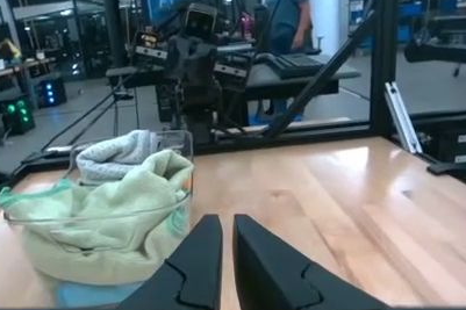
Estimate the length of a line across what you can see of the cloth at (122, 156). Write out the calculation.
Physical span ≈ 9.6 cm
Endpoints: (79, 171), (157, 144)
Span in pixels = √((157 − 79)² + (171 − 144)²) = 83 px
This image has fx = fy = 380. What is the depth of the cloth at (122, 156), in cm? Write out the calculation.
Distance from the camera = focal length × physical span ÷ span in pixels = 380 × 9.6 ÷ 83 = 44.0 cm
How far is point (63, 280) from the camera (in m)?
0.34
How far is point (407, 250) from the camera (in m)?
0.38
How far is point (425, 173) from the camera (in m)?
0.55
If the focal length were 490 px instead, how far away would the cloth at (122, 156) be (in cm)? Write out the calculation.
Distance from the camera = focal length × physical span ÷ span in pixels = 490 × 9.6 ÷ 83 = 56.7 cm
